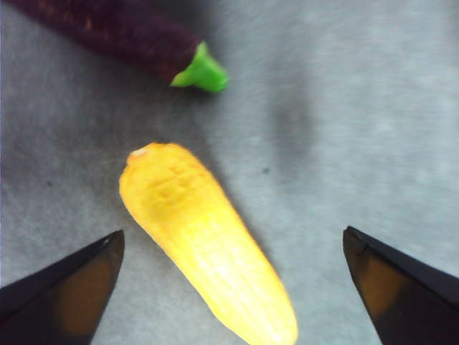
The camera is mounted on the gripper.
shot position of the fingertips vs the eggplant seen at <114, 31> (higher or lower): lower
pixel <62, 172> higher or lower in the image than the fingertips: higher
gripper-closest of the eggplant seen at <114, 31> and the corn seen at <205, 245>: corn
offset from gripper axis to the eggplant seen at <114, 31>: left 0.057 m and up 0.080 m
